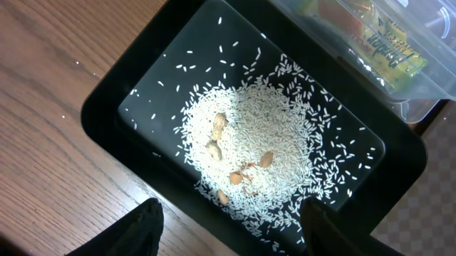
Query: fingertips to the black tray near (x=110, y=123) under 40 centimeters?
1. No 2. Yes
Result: 2
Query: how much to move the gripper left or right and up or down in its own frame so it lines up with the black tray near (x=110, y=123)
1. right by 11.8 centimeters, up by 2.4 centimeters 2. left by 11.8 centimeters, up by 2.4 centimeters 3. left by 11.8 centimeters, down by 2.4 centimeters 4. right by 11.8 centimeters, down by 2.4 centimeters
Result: 3
